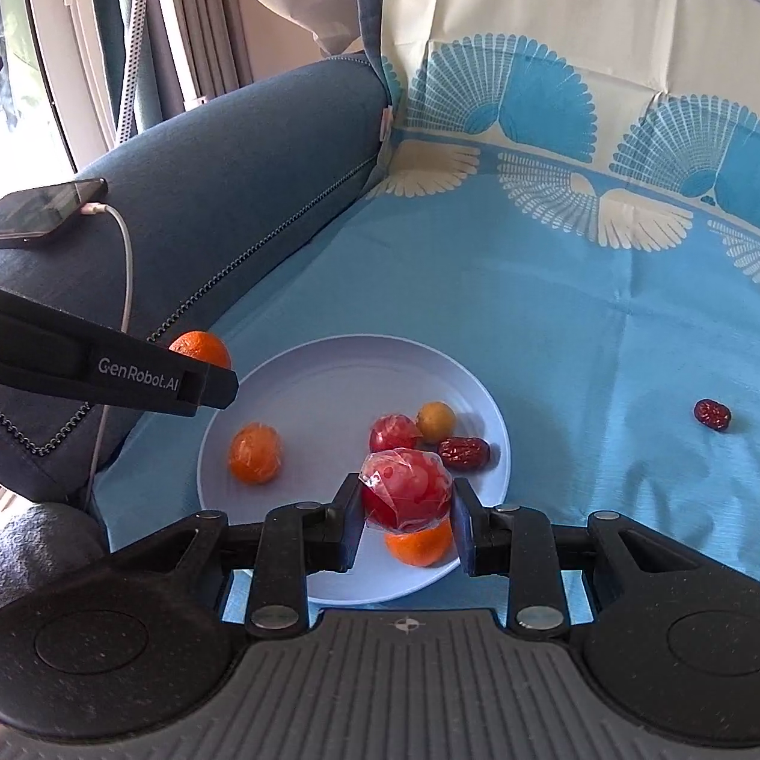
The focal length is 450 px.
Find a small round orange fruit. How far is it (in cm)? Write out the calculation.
Location: (257, 446)
Edges: (254, 422), (254, 484)
Size in the image = 484 - 422 = 62 px
Actual size ≈ 4.0 cm
Distance = focal length × actual size / size in the image = 450 × 4.0 / 62 = 29.0 cm
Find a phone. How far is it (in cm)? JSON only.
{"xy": [43, 218], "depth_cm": 23.9}
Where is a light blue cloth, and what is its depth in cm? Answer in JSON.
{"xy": [594, 346], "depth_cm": 36.3}
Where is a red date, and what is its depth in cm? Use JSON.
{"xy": [460, 454], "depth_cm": 27.7}
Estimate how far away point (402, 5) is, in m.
0.477
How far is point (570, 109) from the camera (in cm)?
48.4
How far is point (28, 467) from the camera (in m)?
0.225
